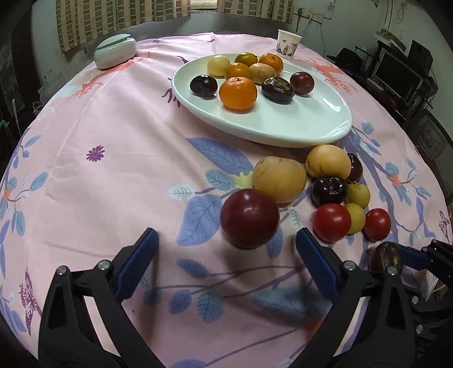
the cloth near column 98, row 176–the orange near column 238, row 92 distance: 17.4 cm
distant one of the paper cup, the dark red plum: the paper cup
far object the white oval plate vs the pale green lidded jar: the pale green lidded jar
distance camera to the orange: 17.7 cm
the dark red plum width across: 3.7 cm
